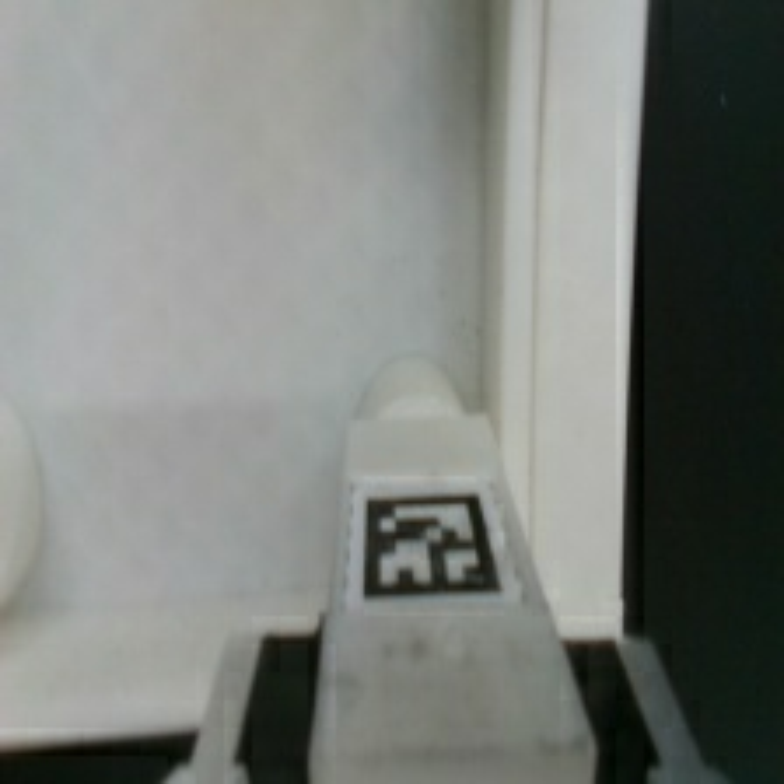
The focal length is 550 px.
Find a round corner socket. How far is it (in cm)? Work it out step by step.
Pixel: (414, 386)
Edges: (369, 388), (449, 388)
Size in the image = 449 − 369 = 80 px
Real size ≈ 2.1 cm
Distance = focal length × real size / size in the image = 550 × 2.1 / 80 = 14.4 cm
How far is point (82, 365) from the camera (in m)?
0.143
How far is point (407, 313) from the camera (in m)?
0.144
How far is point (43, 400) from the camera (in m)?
0.144
